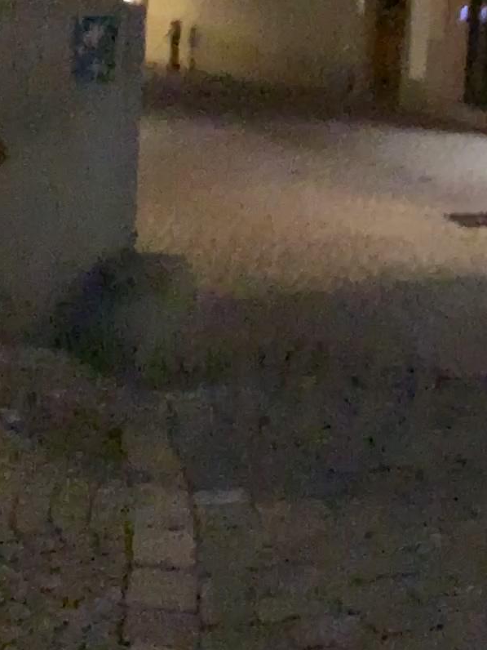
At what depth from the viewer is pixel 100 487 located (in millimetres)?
3526

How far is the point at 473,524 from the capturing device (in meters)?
3.47

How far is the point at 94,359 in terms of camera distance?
4586 mm

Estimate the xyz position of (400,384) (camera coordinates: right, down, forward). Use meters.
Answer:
(0.56, 0.21, 4.67)

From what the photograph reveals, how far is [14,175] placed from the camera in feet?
14.9

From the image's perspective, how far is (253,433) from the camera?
410 centimetres

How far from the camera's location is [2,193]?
4.57 meters

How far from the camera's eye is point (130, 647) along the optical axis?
2758 mm

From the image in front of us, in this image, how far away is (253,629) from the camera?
288 cm

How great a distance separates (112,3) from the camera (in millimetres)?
4504
